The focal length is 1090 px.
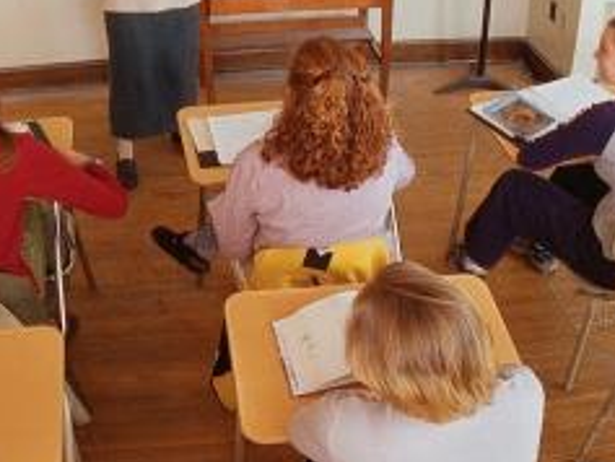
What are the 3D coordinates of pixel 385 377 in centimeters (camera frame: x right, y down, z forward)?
(13, 25, 189)

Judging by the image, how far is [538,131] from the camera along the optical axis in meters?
3.49

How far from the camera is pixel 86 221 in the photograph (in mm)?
4567

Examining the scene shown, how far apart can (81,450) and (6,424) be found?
1.14 meters

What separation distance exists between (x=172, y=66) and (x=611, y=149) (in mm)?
2130

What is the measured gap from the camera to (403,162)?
3005 millimetres

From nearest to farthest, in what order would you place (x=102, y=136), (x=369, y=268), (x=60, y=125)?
(x=369, y=268), (x=60, y=125), (x=102, y=136)

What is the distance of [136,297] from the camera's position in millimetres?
4065

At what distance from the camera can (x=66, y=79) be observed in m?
5.67

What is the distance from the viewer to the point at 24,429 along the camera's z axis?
226 cm

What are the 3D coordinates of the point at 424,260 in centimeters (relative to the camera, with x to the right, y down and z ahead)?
(45, 12, 426)

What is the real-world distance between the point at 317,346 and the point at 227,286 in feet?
5.67

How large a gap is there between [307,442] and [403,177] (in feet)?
3.75

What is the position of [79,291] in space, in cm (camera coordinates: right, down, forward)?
(-86, 23, 410)

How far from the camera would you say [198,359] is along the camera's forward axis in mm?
3735

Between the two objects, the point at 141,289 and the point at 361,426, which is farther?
the point at 141,289

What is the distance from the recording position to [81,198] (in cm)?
287

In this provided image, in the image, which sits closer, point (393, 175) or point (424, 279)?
point (424, 279)

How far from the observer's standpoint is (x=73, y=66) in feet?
18.5

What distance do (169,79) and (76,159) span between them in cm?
170

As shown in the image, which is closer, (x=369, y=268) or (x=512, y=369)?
(x=512, y=369)

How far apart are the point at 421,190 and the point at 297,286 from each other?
6.60 feet

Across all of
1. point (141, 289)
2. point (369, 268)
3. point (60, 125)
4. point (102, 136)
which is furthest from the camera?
point (102, 136)
